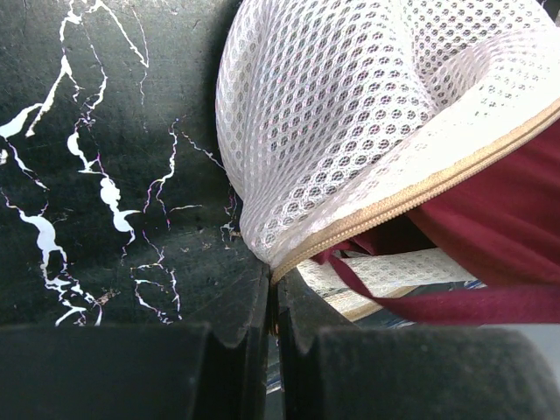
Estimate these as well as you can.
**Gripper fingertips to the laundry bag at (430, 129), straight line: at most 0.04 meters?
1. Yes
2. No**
2

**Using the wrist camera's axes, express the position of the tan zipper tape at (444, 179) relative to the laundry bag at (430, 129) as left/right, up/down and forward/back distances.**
Right 0.002 meters / down 0.014 meters / back 0.003 meters.

